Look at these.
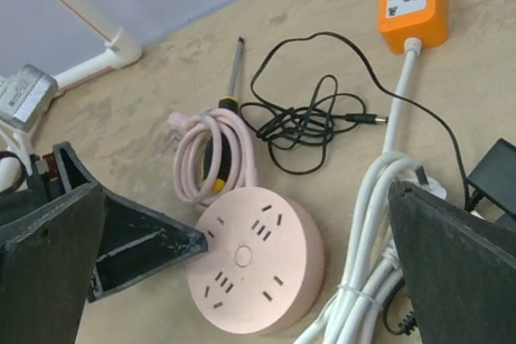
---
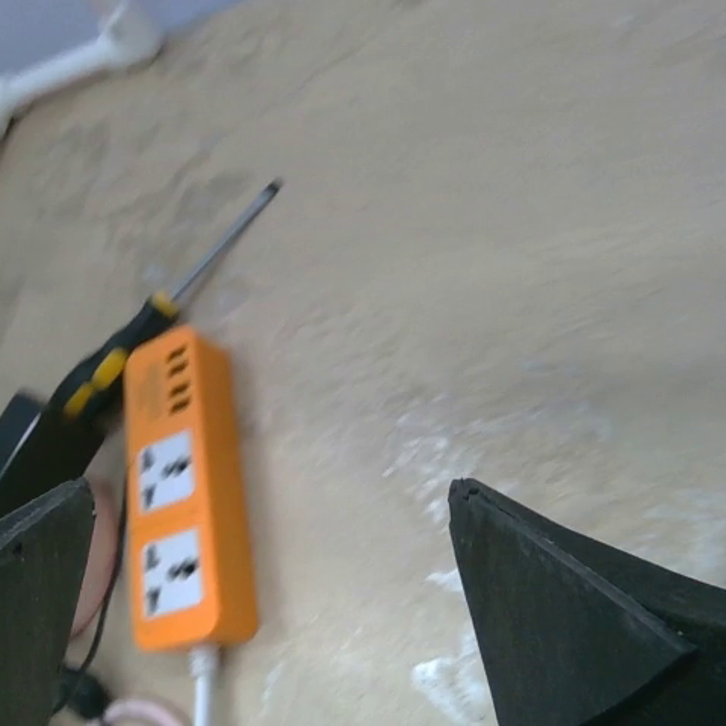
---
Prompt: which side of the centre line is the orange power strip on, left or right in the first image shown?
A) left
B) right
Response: B)

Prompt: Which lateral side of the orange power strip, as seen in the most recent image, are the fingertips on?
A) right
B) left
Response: A)

